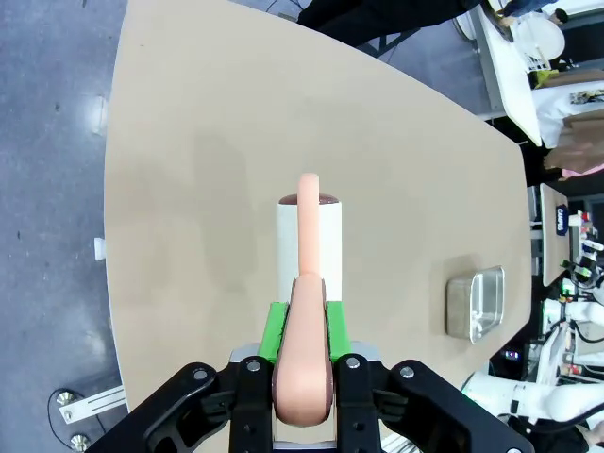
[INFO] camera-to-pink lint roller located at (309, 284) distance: 155 mm
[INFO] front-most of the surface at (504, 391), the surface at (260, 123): the surface at (260, 123)
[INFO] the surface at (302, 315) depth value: 131 mm
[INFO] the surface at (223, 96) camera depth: 320 mm
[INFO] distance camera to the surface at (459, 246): 606 mm
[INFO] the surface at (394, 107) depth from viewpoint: 499 mm
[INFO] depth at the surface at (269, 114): 353 mm
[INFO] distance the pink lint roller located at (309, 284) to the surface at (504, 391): 1040 mm
